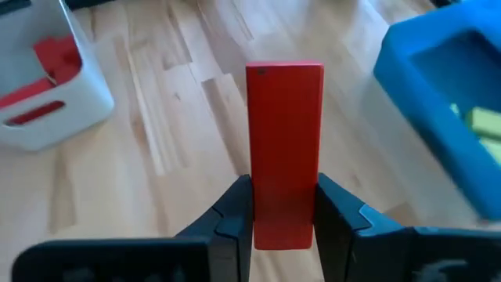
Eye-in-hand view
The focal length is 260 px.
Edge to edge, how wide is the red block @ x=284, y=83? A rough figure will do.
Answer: 2 cm.
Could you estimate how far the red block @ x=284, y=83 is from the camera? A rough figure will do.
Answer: 8 cm.
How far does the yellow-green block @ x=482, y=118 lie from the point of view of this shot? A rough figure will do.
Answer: 31 cm.
